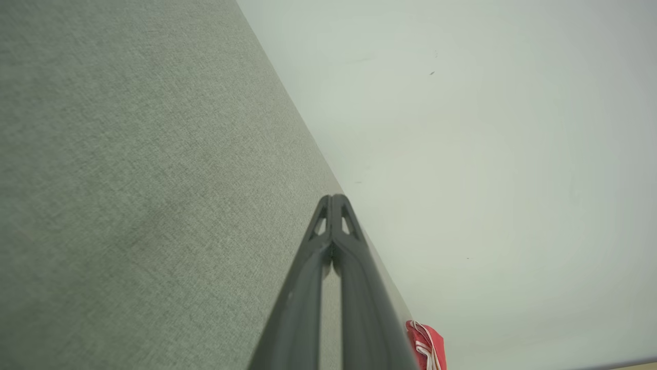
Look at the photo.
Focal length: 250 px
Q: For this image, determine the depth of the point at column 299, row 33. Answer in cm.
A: 49.3 cm
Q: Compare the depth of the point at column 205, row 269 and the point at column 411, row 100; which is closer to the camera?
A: The point at column 205, row 269
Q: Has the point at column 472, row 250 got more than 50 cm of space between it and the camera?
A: Yep
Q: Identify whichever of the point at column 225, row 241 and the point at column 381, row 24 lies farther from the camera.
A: The point at column 381, row 24
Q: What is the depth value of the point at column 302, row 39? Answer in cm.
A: 49.8 cm
